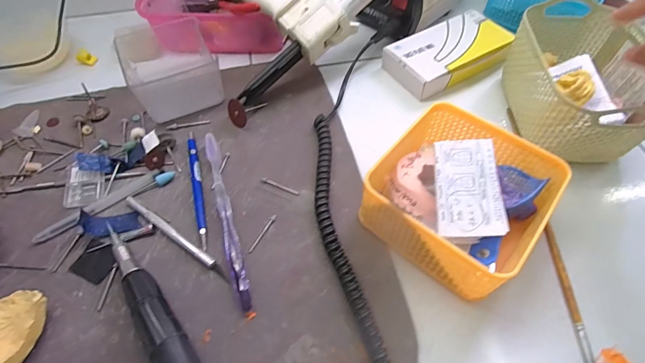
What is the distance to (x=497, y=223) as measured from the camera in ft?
0.958

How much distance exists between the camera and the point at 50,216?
0.351m

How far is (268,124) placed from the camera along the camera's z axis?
16.43 inches

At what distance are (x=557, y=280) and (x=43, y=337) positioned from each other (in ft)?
1.383

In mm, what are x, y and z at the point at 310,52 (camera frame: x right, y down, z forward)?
(-14, -142, 401)

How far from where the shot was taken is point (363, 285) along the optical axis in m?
0.310

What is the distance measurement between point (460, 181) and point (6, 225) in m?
0.419

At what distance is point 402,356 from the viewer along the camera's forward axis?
0.279 metres

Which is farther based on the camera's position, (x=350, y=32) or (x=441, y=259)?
(x=350, y=32)

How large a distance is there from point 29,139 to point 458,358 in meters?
0.486

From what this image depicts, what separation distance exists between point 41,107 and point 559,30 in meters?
0.616

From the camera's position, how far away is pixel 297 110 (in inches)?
16.90

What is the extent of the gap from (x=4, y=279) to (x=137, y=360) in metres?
0.149

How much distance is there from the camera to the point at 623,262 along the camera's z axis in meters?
0.328

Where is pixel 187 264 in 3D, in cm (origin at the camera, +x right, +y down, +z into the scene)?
(-11.9, 7.3, 32.2)

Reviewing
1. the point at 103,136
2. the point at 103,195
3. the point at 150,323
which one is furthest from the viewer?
the point at 103,136

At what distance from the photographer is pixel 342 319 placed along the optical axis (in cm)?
29.5

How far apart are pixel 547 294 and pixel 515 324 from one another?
4.0cm

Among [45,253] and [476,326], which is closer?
[476,326]

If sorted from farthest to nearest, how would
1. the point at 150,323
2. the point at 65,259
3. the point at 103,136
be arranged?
the point at 103,136 → the point at 65,259 → the point at 150,323

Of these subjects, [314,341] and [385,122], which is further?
[385,122]

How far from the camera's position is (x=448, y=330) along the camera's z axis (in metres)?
0.296

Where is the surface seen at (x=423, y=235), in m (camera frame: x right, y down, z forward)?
(0.078, 0.041, 0.281)
